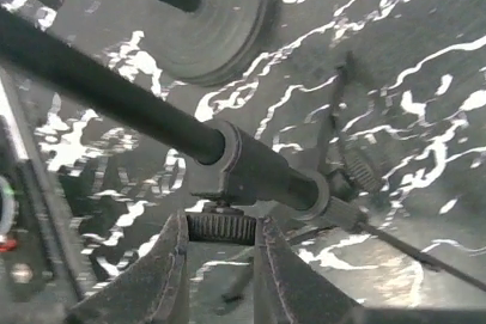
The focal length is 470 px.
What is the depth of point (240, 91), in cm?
34.3
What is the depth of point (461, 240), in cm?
26.0
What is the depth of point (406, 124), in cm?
27.8
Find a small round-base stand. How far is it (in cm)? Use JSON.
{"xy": [212, 4], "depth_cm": 33.4}
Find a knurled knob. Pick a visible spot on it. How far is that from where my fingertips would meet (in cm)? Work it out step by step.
Where the fingertips would meet: pixel (225, 226), depth ≈ 14.9 cm
Knurled knob: pixel (219, 222), depth ≈ 13.5 cm
Ahead = object depth - fingertip depth = 13.5 - 14.9 = -1.4 cm
Right of the fingertips ≈ -0.2 cm
Down from the fingertips ≈ -0.3 cm
Distance = √(ahead² + right² + down²) = √((-1.4)² + (-0.2)² + (-0.3)²) = 1.4 cm
